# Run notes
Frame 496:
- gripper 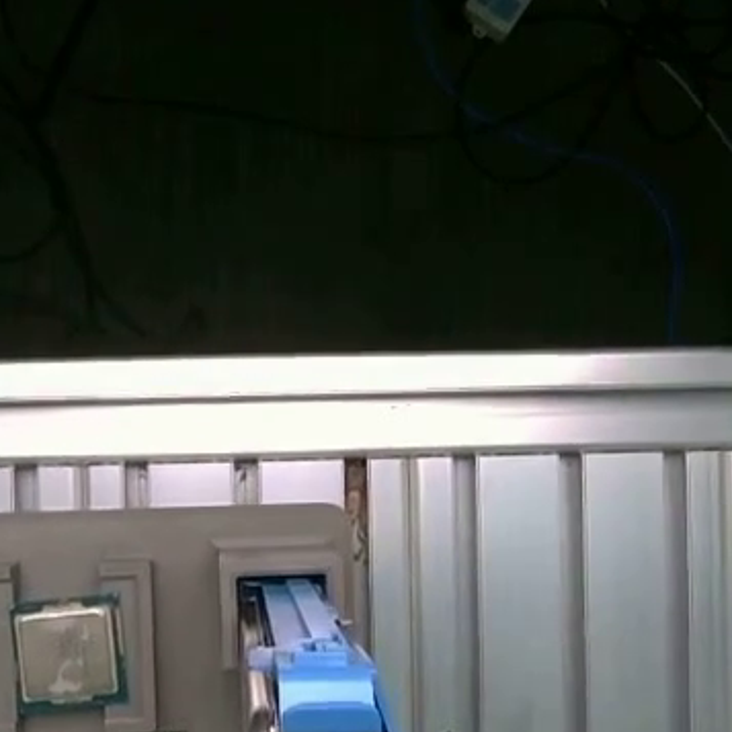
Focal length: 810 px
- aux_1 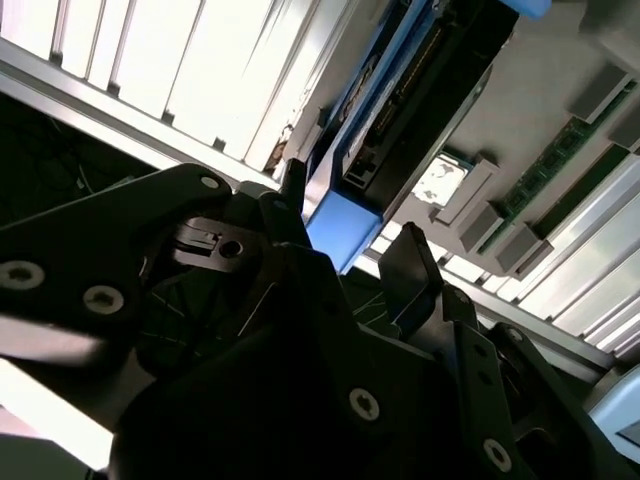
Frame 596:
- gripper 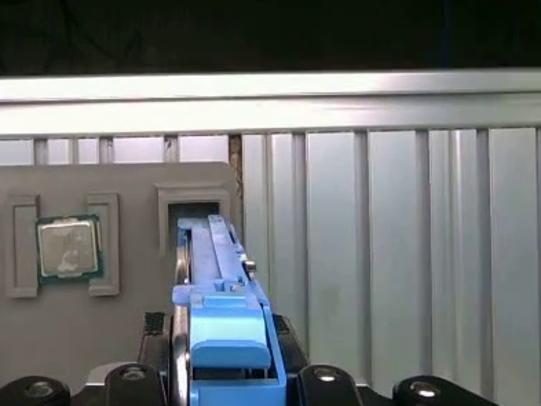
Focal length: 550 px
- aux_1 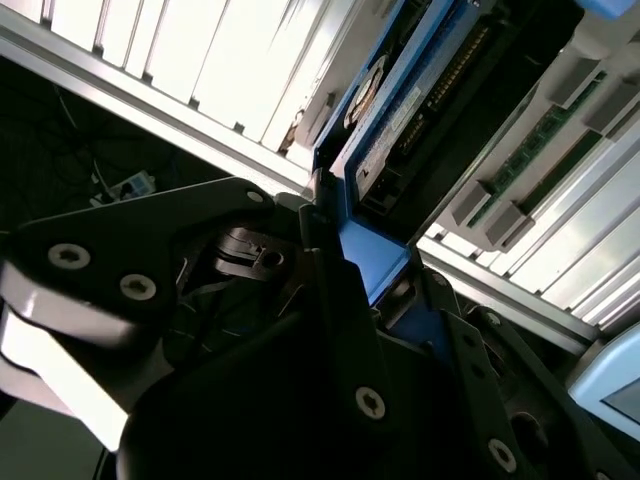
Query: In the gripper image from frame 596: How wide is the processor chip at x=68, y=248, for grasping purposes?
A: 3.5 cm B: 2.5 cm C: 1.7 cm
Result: A: 3.5 cm
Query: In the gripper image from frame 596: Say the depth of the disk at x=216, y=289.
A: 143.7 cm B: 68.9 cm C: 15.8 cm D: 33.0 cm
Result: C: 15.8 cm
